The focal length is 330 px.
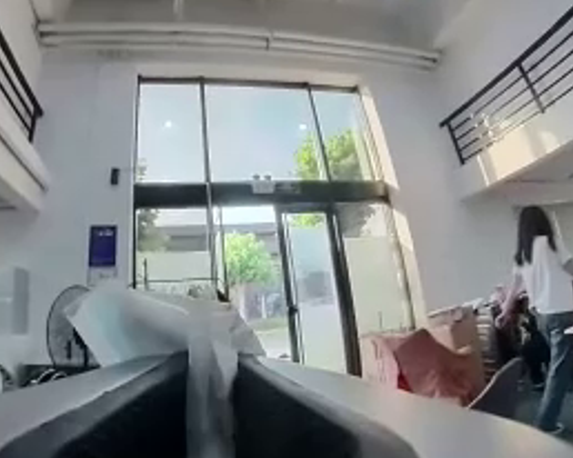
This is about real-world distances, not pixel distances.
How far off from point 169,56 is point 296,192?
2520mm

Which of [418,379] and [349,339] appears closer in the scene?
[418,379]

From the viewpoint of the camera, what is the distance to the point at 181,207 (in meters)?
3.829

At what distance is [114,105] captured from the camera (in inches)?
142.46

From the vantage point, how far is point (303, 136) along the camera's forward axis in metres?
4.691

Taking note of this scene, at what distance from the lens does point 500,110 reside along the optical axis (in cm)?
423.7

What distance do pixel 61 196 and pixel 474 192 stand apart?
210.62 inches

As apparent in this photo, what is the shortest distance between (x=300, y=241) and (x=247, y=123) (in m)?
1.760

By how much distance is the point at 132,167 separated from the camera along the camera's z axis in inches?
138.39

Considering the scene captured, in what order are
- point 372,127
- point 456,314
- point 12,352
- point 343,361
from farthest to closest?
point 372,127 → point 343,361 → point 456,314 → point 12,352

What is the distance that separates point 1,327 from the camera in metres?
2.387

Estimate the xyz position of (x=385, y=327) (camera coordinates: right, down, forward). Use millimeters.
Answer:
(1266, 1251, 4278)

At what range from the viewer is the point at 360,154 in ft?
16.213

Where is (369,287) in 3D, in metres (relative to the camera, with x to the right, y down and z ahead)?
(1.068, 0.752, 4.357)

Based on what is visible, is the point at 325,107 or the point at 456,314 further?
the point at 325,107

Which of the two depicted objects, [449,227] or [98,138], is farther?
[449,227]

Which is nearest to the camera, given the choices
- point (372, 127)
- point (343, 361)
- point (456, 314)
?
point (456, 314)

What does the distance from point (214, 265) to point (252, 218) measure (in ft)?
2.469

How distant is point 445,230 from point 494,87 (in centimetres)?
207.9

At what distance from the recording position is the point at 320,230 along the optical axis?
14.378 ft

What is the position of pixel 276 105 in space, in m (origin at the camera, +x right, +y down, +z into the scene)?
(-0.111, -1.782, 4.700)

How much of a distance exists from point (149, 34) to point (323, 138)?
2793mm

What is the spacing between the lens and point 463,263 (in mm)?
4536
